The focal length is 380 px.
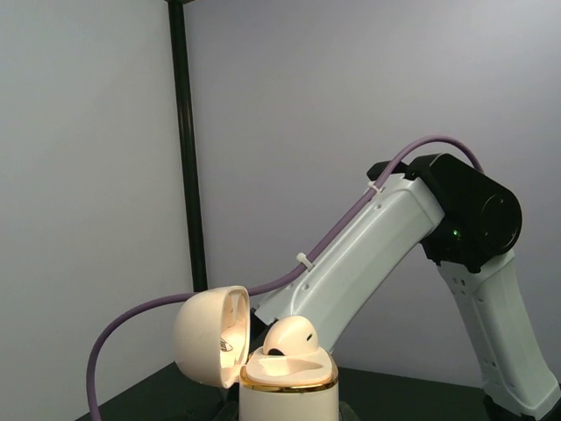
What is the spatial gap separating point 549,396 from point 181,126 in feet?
3.108

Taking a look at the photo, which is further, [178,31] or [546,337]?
[178,31]

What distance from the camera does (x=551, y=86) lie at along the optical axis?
0.658m

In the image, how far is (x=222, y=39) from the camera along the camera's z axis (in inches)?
38.74

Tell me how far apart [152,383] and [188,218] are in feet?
1.368

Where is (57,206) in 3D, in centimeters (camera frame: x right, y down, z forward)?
(-42.4, -0.8, 72.9)

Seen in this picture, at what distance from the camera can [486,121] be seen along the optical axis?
0.712m

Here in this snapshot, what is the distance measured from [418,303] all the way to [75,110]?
2.644ft

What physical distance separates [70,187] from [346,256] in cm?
65.1

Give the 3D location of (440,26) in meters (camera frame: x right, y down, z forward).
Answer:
(0.312, -0.359, 0.736)

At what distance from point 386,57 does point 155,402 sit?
848mm

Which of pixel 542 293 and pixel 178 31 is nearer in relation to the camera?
pixel 542 293

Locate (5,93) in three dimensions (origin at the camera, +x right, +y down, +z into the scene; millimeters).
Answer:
(-469, -200, 655)

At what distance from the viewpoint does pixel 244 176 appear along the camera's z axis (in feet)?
3.230

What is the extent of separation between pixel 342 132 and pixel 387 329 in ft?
1.469

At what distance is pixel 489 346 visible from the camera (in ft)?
1.245

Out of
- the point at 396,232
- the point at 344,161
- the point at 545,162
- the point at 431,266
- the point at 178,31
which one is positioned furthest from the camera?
the point at 178,31

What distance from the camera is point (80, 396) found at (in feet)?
2.458

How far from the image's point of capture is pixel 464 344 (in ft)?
2.489

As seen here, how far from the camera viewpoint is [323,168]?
0.878 m

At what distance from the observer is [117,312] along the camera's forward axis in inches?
32.83

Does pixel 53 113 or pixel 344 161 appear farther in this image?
pixel 344 161

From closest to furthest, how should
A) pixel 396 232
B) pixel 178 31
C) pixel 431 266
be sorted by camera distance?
pixel 396 232
pixel 431 266
pixel 178 31
